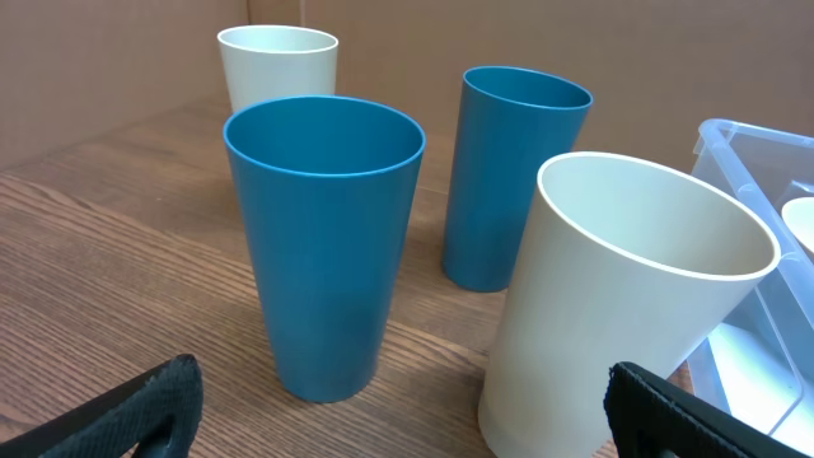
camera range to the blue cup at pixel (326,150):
24 cm
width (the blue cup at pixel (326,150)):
7 cm
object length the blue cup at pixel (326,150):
16 cm
